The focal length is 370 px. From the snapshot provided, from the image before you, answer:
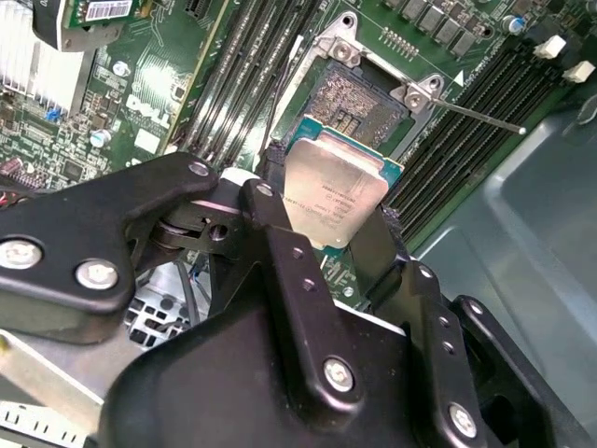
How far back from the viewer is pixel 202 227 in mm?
103

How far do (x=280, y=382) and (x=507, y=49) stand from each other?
0.638 feet

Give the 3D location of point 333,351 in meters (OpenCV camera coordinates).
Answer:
(0.006, 0.023, 0.065)

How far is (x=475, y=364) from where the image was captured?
10.4cm

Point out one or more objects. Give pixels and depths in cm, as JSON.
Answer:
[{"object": "cpu", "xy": [335, 187], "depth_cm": 14.5}, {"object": "open socket", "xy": [359, 105], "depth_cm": 20.2}]

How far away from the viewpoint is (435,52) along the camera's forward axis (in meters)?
0.188

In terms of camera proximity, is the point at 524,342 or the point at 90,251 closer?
the point at 90,251

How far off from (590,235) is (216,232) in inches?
5.92

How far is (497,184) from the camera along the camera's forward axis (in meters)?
0.216

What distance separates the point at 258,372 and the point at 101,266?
3.2 centimetres

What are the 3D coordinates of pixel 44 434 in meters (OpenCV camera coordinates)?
(-0.173, 0.146, 0.251)

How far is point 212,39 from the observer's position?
16.2 cm

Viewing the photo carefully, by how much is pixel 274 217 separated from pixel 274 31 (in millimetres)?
128

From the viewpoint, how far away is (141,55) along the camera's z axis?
0.197 m

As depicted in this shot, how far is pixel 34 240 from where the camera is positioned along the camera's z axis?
60 millimetres

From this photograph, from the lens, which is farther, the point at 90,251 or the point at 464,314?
the point at 464,314

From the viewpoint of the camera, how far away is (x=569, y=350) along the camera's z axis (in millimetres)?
135

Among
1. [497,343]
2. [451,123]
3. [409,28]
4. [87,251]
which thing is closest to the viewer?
[87,251]
